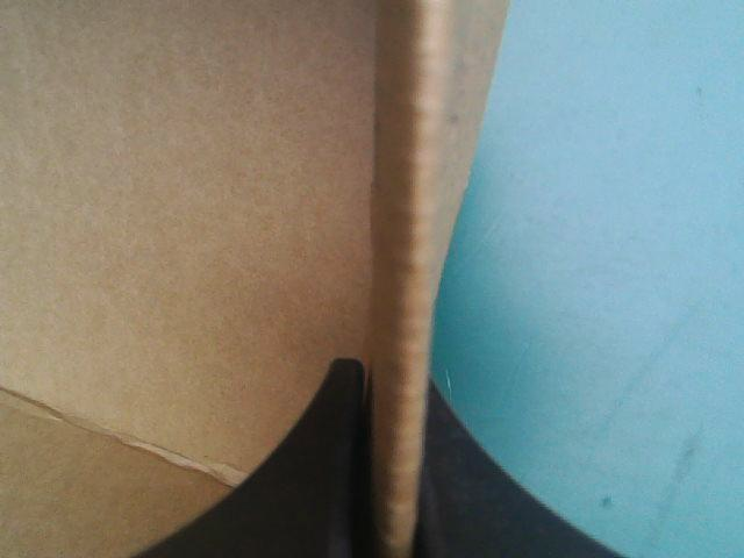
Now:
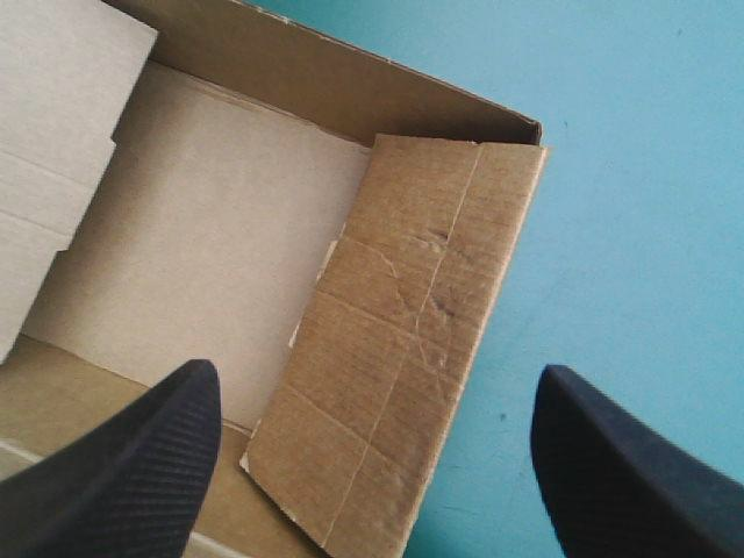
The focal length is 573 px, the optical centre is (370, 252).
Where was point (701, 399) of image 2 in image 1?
out of view
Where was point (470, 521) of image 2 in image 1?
out of view
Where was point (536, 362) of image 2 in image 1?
[655, 428]
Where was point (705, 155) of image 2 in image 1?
out of view
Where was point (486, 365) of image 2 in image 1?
[582, 430]
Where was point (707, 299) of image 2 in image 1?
out of view
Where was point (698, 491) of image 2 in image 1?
on the gripper
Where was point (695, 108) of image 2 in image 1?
out of view
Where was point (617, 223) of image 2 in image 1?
out of view
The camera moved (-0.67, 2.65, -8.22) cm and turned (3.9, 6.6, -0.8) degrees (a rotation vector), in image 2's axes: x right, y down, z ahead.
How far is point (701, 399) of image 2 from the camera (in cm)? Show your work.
Same point in image 1: out of view, so can't triangulate
Depth: about 31.4 cm
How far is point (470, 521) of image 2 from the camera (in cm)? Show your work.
Same point in image 1: out of view, so can't triangulate
Depth: about 31.0 cm
